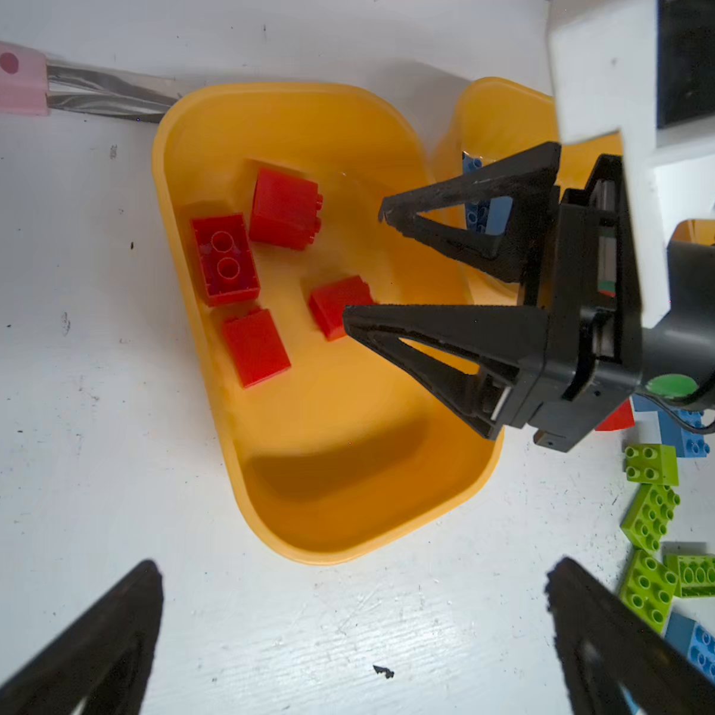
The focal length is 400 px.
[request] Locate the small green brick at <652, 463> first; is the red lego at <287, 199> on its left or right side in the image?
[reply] left
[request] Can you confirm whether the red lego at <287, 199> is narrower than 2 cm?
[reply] no
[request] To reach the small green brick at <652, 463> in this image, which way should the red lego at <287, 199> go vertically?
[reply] down
